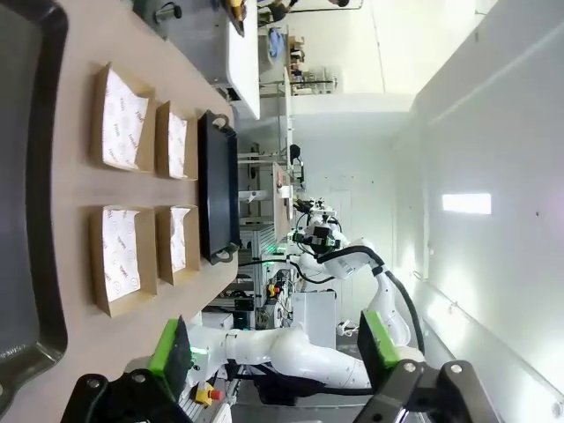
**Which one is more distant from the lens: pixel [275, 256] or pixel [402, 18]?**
Of the pair pixel [275, 256] and pixel [402, 18], the one farther out is pixel [402, 18].

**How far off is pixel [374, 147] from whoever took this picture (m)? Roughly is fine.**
From the look of it, pixel [374, 147] is 4.8 meters from the camera.

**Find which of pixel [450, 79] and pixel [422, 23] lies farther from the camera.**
In terms of distance to the camera, between pixel [450, 79] and pixel [422, 23] the larger belongs to pixel [422, 23].

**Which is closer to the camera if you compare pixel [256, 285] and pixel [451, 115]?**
In the depth comparison of pixel [256, 285] and pixel [451, 115], the closer one is pixel [256, 285].

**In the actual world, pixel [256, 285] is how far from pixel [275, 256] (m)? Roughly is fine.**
Pixel [256, 285] and pixel [275, 256] sit about 0.3 meters from each other.

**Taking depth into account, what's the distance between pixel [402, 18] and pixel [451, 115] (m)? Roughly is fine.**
As the crow flies, pixel [402, 18] to pixel [451, 115] is 2.0 meters.

